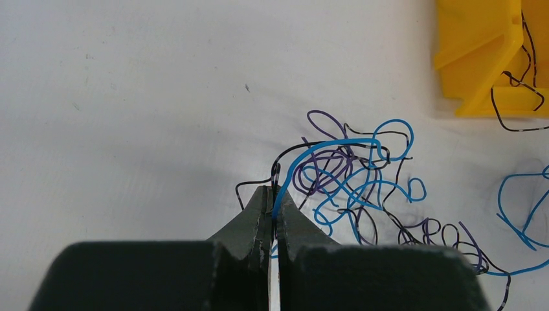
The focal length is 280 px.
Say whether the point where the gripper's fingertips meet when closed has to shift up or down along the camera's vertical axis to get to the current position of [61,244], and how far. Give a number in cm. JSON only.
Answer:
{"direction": "down", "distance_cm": 4.4}

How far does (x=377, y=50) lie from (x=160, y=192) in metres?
0.226

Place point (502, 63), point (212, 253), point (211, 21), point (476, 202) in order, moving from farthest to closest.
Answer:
point (476, 202) → point (211, 21) → point (502, 63) → point (212, 253)

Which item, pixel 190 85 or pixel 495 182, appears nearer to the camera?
pixel 190 85

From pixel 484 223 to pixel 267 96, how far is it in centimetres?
23.3

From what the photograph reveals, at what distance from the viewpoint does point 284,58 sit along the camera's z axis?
24.2 cm

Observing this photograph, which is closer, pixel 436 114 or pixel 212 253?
pixel 212 253

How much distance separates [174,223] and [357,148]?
16.2cm

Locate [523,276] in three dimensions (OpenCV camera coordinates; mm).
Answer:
(231, 112, 262)

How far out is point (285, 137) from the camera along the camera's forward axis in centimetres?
23.5

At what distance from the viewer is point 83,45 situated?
215 mm

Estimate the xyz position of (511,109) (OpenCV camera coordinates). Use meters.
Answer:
(0.199, -0.041, 0.237)

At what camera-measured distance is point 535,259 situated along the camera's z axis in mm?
266

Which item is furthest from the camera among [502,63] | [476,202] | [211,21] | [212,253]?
[476,202]

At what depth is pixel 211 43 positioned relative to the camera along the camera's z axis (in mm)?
232

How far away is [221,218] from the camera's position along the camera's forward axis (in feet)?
0.721

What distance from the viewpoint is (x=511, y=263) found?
0.856 feet

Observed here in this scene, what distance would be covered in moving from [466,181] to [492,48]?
11.9 centimetres

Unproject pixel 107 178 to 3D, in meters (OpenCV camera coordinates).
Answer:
(-0.128, 0.015, 0.209)

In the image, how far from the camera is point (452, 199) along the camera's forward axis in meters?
0.257

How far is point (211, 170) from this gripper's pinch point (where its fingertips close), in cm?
9.0

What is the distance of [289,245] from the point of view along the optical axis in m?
0.073

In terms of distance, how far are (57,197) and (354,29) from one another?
278mm

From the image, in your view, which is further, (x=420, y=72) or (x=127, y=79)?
(x=420, y=72)

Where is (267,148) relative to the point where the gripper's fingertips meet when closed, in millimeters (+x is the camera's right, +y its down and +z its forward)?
(-7, -26, 83)

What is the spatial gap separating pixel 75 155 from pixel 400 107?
0.271 metres

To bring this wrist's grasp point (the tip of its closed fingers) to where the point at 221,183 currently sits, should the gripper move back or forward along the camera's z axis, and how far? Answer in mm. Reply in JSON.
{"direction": "forward", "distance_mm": 73}
